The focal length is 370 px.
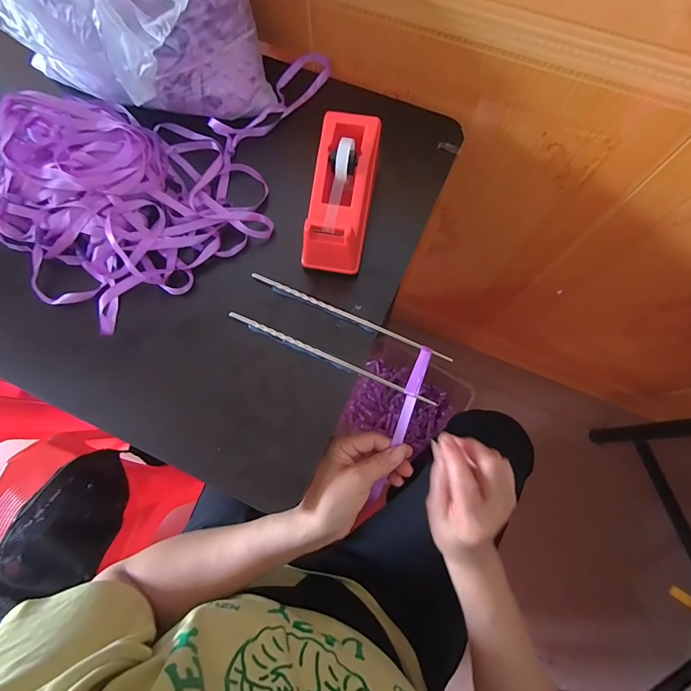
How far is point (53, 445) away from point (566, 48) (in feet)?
3.102

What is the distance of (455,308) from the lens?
3.065ft

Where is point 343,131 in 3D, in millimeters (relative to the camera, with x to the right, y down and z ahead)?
(-2, -217, 371)

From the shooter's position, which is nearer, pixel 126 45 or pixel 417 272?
pixel 126 45

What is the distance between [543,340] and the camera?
3.106ft

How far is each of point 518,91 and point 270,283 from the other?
1.199ft

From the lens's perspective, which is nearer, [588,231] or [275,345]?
[275,345]

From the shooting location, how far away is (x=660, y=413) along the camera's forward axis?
37.06 inches

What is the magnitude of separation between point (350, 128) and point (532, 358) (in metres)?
0.895

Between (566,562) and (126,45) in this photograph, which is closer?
(126,45)

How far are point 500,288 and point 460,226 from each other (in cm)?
19.6

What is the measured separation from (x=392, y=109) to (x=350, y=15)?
109 millimetres

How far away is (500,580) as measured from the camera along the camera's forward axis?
36.3 centimetres

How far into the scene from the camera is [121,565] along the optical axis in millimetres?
362

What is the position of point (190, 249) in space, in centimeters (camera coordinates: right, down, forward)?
(-17.3, -10.7, 40.9)

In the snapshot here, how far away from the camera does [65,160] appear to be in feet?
1.211

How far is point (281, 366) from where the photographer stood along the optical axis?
0.365 meters

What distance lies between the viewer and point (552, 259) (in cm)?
65.2

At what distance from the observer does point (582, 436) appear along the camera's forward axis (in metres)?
1.102

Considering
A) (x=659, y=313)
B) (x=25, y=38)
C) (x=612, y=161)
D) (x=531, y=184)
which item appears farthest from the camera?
(x=659, y=313)

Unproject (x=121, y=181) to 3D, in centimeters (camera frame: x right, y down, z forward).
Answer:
(-22.6, -16.6, 37.0)

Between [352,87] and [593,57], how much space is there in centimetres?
27.6

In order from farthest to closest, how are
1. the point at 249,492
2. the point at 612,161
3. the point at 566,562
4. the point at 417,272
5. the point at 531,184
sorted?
the point at 566,562, the point at 417,272, the point at 531,184, the point at 612,161, the point at 249,492
